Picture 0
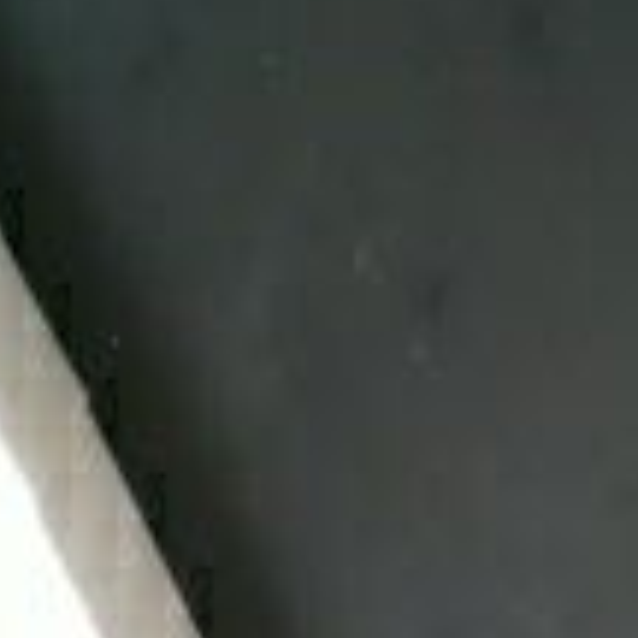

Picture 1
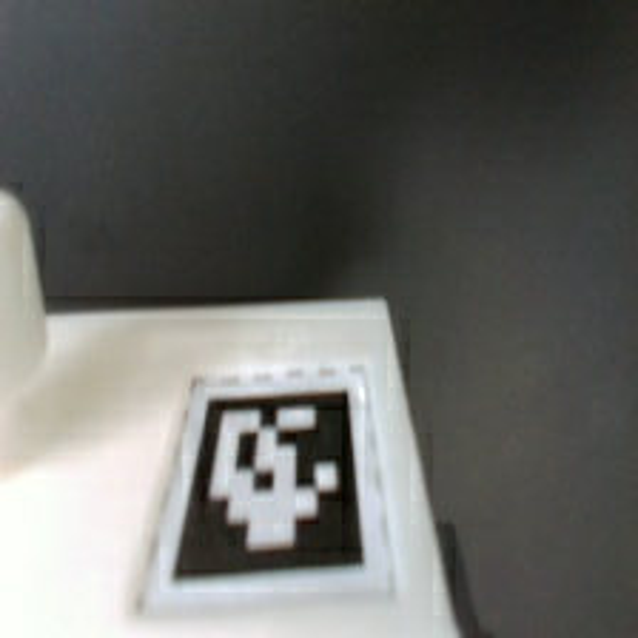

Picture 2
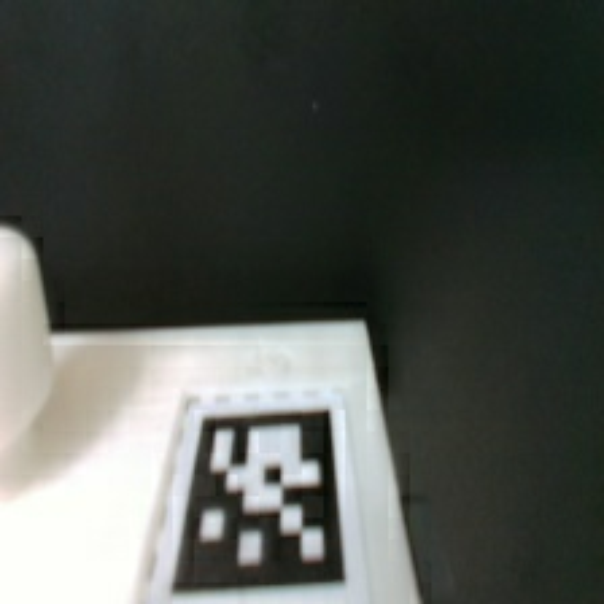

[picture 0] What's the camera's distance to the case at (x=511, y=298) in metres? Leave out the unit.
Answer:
0.186
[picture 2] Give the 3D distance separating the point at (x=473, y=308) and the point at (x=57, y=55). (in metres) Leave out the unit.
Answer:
0.087
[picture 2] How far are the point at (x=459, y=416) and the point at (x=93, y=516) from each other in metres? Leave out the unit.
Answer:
0.076
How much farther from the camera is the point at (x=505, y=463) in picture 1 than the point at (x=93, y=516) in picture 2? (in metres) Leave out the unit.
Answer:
0.065
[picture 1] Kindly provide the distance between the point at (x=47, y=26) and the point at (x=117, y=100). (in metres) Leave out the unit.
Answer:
0.017
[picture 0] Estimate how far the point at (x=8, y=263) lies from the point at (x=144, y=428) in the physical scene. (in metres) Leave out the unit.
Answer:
0.031
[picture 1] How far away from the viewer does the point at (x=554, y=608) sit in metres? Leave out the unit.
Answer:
0.135
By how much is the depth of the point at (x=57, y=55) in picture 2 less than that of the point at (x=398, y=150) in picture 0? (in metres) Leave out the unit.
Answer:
0.104
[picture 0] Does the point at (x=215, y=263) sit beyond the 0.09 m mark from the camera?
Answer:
yes
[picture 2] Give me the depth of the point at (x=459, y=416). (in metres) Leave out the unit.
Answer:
0.098
